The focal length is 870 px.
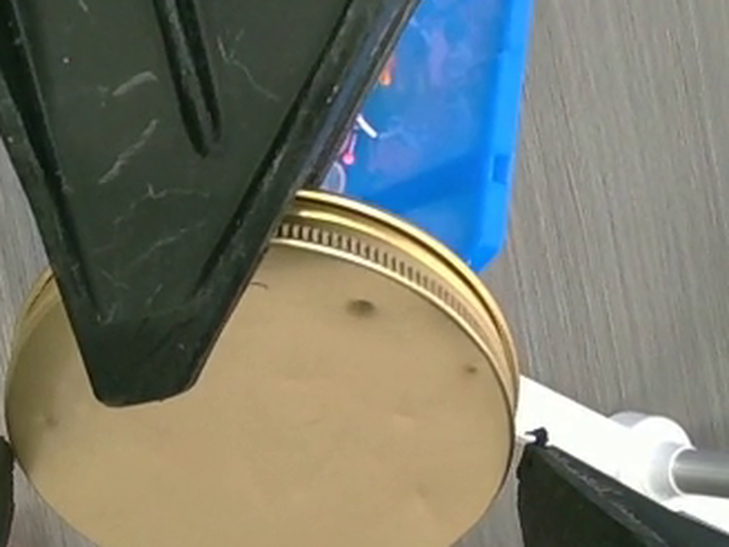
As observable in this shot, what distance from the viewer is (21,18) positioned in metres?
0.10

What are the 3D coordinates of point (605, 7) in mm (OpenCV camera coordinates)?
(138, -152, 535)

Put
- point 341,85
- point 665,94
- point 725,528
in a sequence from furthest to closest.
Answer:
point 665,94 > point 725,528 > point 341,85

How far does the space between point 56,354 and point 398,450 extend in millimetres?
55

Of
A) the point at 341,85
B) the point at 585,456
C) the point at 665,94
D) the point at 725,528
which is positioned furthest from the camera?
the point at 665,94

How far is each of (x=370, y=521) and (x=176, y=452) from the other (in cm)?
3.5

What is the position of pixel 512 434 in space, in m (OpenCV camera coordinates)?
(0.023, 0.025, 0.136)

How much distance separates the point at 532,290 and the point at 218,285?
394 mm

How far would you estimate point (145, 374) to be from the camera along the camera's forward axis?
11.3cm

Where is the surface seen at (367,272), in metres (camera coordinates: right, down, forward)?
(0.000, 0.000, 0.119)

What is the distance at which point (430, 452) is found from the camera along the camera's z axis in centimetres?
13.8

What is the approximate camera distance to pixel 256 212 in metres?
0.11

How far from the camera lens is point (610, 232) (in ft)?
1.70

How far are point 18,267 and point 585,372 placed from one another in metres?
0.31

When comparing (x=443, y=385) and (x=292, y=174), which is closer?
(x=292, y=174)

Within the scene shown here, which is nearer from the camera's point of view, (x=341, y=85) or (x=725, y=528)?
(x=341, y=85)

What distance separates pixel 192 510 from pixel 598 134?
428mm

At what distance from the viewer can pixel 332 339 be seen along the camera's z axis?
126 mm

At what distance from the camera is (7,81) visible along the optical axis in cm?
9.9

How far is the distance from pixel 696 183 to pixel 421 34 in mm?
228

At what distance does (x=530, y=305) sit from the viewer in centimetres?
48.5

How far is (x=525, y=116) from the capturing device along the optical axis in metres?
0.50

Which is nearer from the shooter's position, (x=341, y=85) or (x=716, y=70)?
(x=341, y=85)
